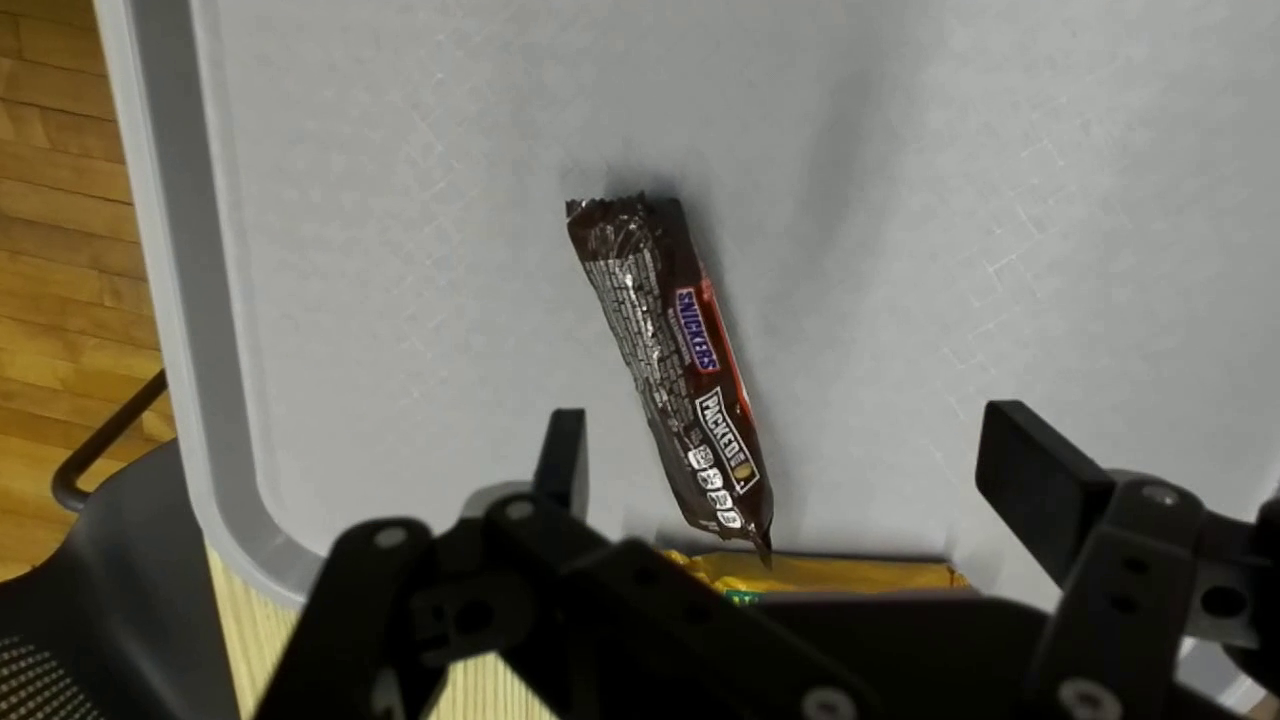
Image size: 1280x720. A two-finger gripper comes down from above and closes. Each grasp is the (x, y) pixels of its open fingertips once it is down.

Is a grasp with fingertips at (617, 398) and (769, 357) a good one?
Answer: Yes

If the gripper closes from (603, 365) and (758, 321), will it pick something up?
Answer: Yes

